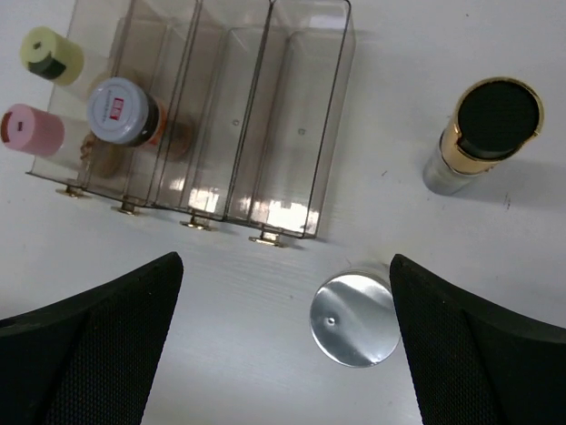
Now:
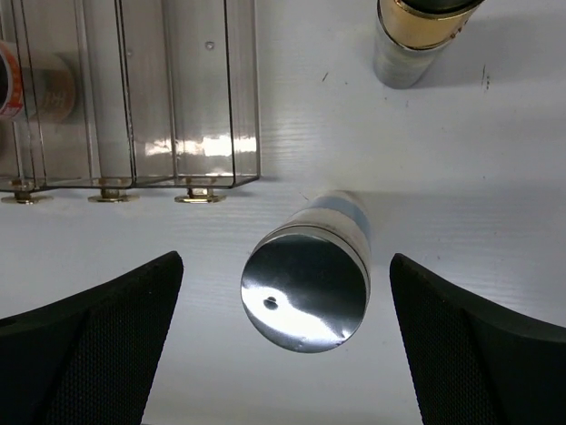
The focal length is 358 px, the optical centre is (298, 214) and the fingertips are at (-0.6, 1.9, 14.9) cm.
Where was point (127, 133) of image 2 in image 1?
[230, 181]
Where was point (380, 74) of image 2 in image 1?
[427, 180]
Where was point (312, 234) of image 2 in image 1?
[366, 279]
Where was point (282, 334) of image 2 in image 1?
[333, 347]
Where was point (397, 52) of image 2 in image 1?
[446, 171]
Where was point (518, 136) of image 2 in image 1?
[528, 249]
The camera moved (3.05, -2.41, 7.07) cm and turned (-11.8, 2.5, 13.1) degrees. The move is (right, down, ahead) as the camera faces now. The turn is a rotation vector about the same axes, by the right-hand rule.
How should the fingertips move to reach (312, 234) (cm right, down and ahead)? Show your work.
In image 1: (366, 279)
Lens distortion: small
Without the rotation = (366, 279) rotated by (11.8, -2.5, -13.1) degrees = (354, 190)
Shift in y = 190 - 234 = -44 px
Pixels from centre = 190 - 214 = -24 px
Depth = (focal length * move down - pixels from centre * move ahead) / shift = (358 * (-2.41) - (-24) * 7.07) / (-44) = (-862.78 - (-169.68)) / (-44) = -693.1 / (-44) = 15.8 cm
Right of the camera = (x - centre x) * depth / focal length = (312 - 298) * 15.8 / 358 = 0.6 cm
Down from the camera = (y - centre y) * depth / focal length = (234 - 214) * 15.8 / 358 = 0.9 cm
Offset = (right, down, depth) - fingertips = (0.6, 0.9, 15.8) - (-0.6, 1.9, 14.9) = (1.2, -1.0, 0.9) cm
Is that point where the fingertips would close? maybe
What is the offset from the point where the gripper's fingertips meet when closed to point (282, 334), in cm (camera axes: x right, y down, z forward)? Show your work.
In image 1: (333, 347)
Lens distortion: small
Without the rotation = (333, 347) rotated by (11.8, -2.5, -13.1) degrees = (336, 259)
Shift in y = 259 - 334 = -75 px
Pixels from centre = 259 - 214 = 45 px
Depth = (focal length * move down - pixels from centre * move ahead) / shift = (358 * (-2.41) - 45 * 7.07) / (-75) = (-862.78 - 318.15) / (-75) = -1180.93 / (-75) = 15.7 cm
Right of the camera = (x - centre x) * depth / focal length = (282 - 298) * 15.7 / 358 = -0.7 cm
Down from the camera = (y - centre y) * depth / focal length = (334 - 214) * 15.7 / 358 = 5.3 cm
Offset = (right, down, depth) - fingertips = (-0.7, 5.3, 15.7) - (-0.6, 1.9, 14.9) = (-0.1, 3.4, 0.8) cm
Is that point where the fingertips would close? no
